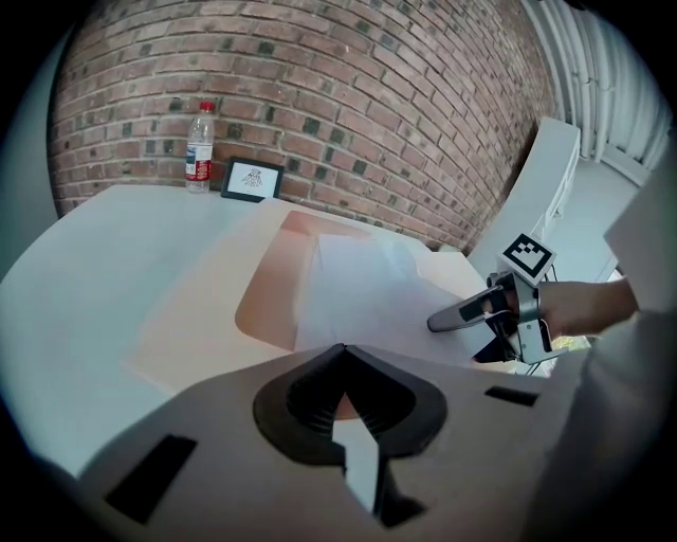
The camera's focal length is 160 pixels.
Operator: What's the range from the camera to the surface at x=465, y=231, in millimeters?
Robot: 849 mm.
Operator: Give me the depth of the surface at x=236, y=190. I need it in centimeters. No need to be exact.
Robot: 35 cm.
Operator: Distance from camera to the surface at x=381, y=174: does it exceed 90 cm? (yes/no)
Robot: No.
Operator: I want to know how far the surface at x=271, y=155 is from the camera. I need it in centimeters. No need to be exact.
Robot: 36 cm.
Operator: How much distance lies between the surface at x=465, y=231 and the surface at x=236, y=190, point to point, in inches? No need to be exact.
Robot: 46 in.
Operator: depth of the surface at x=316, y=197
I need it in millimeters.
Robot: 481 mm.
